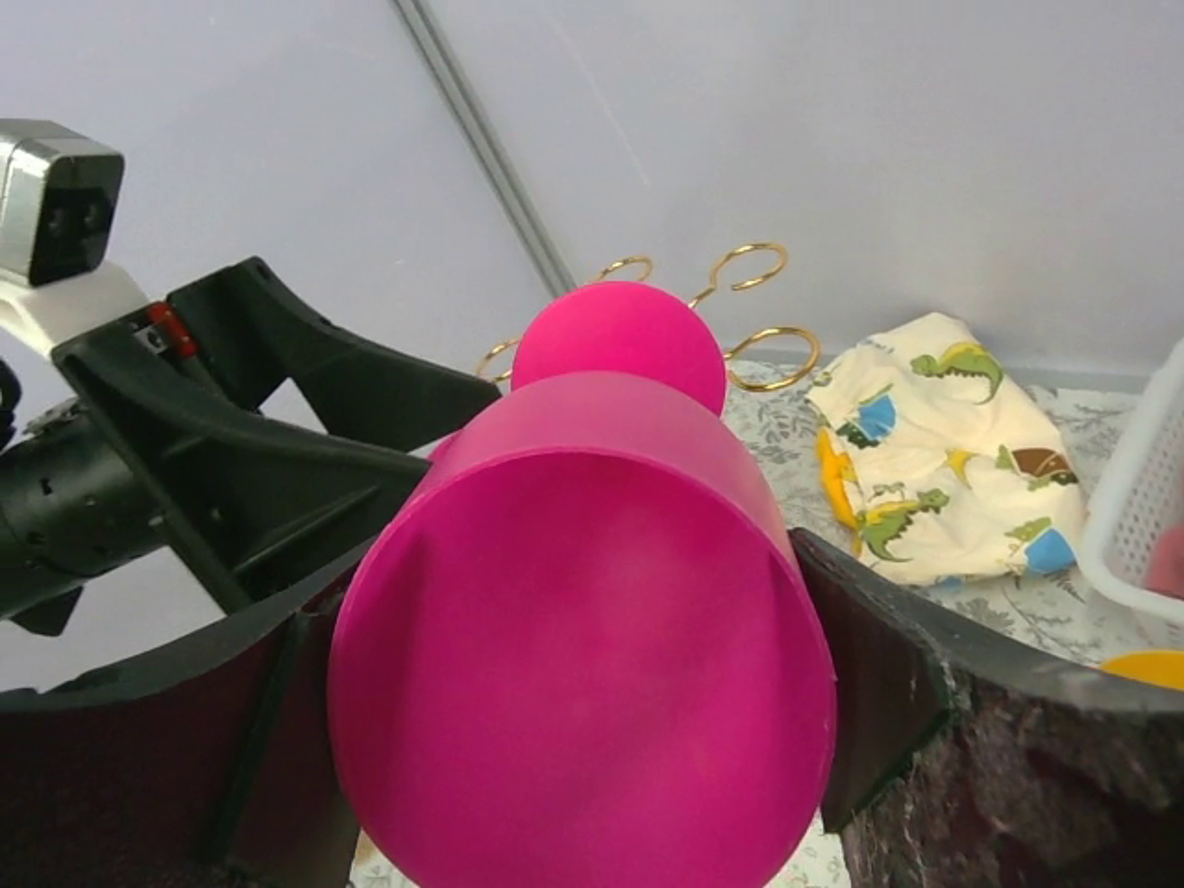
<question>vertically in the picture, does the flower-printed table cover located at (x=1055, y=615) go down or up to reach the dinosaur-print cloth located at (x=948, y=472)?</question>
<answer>up</answer>
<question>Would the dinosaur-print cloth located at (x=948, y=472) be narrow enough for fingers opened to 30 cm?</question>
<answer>yes</answer>
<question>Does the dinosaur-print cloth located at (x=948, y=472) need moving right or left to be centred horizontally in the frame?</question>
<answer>left</answer>
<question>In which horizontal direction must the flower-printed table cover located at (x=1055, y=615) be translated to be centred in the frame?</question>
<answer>left</answer>
